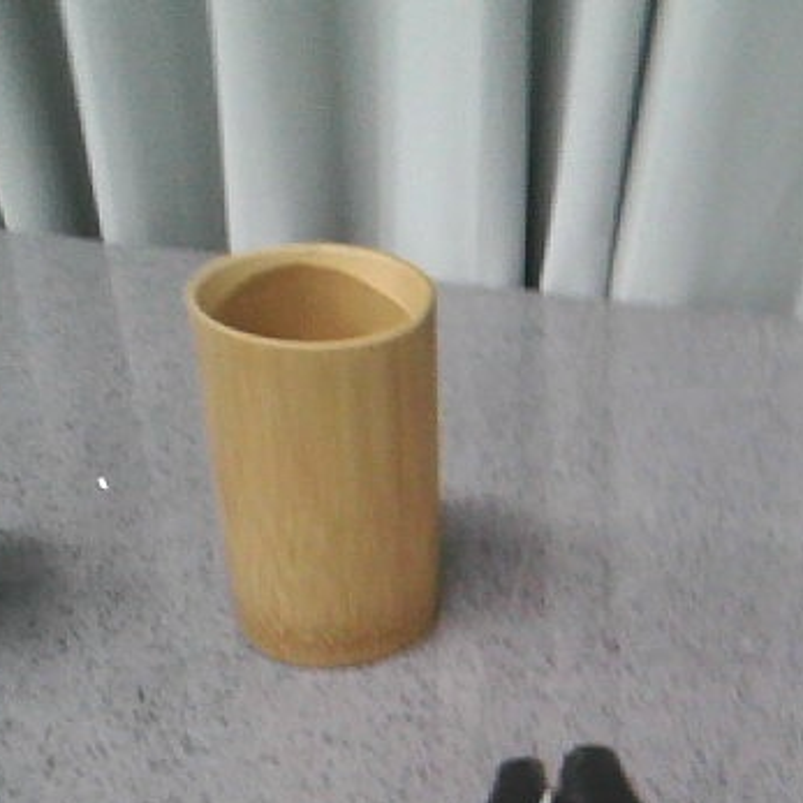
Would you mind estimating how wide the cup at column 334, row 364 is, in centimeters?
7cm

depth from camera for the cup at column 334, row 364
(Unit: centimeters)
34cm

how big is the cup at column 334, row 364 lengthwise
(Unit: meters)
0.15m

